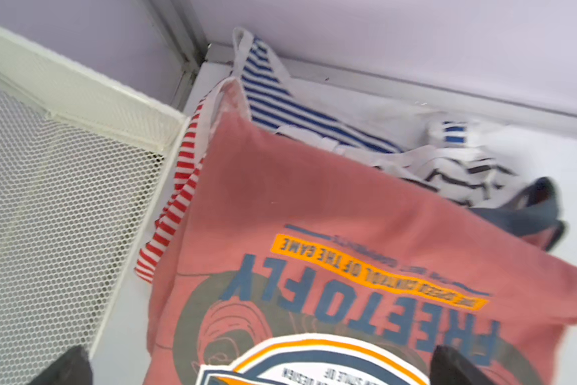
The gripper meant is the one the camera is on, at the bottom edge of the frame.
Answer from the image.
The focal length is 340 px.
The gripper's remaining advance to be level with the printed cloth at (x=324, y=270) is 82 mm.
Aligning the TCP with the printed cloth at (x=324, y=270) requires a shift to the right.
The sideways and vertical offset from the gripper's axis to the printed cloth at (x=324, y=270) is 31 mm right and 40 mm down.
